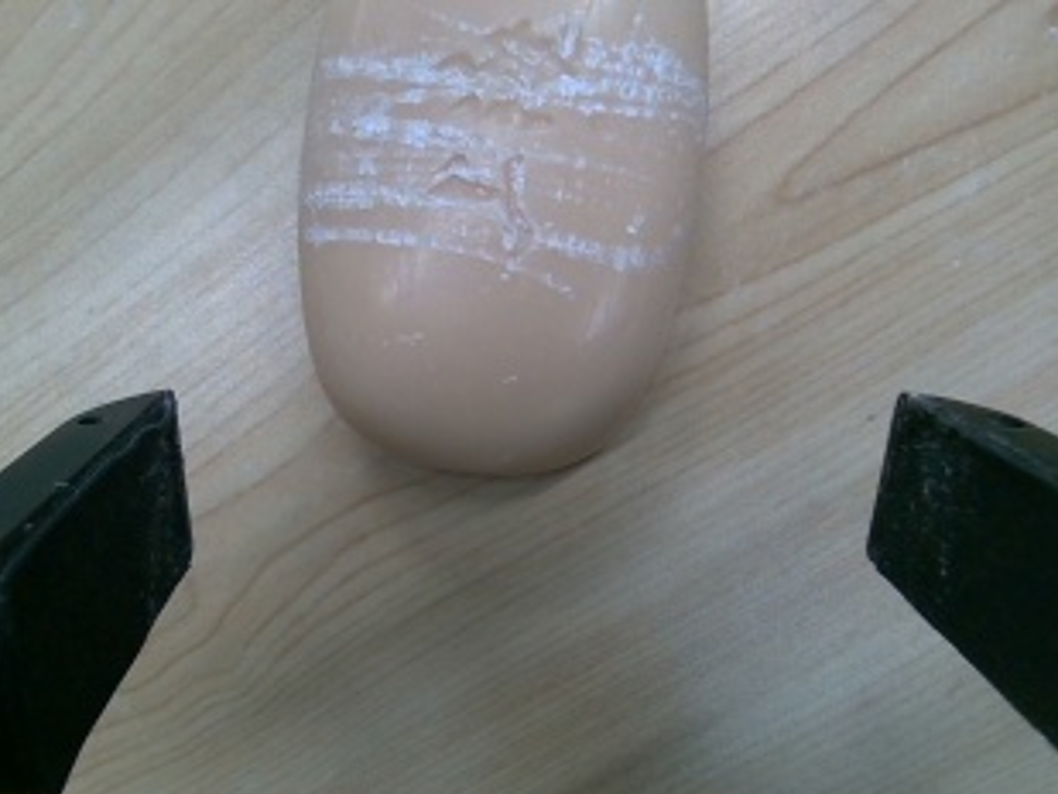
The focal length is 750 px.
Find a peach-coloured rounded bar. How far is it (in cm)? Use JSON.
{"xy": [505, 241], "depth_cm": 9.9}
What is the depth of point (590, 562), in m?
0.130
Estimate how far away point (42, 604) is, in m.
0.065
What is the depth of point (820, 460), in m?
0.125
